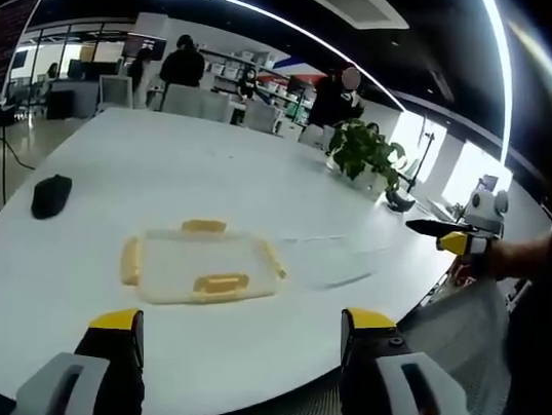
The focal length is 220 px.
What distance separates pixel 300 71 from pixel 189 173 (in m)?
6.188

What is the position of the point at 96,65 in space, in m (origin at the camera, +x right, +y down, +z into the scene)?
(-4.069, -3.454, 2.936)

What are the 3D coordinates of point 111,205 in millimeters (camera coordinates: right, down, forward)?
(-248, -4, 262)

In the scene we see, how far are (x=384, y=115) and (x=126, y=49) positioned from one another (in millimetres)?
6589

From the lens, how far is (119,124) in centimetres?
58.8

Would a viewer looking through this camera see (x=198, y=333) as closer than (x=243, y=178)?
Yes

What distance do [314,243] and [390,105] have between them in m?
6.845

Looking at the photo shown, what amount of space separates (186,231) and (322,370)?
0.246m

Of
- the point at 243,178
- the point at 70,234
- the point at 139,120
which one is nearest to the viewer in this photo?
the point at 70,234

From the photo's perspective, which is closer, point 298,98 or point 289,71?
point 298,98

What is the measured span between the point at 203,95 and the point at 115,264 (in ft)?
5.041

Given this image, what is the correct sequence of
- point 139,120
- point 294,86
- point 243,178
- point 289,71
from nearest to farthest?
point 243,178, point 139,120, point 294,86, point 289,71

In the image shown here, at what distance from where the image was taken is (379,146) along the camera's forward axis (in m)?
0.838

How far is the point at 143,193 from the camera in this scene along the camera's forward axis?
0.322 meters

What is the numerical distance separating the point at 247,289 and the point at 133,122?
77.3 centimetres

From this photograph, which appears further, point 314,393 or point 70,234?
point 70,234

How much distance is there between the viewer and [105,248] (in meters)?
0.199

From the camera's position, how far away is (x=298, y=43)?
4.765 metres

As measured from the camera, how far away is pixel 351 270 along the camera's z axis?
365mm

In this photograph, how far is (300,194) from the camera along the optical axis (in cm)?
58.3

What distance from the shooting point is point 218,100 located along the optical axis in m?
1.458

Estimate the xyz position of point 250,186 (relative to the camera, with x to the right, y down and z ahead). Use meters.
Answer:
(-0.059, -0.050, 0.510)

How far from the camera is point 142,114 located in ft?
2.614
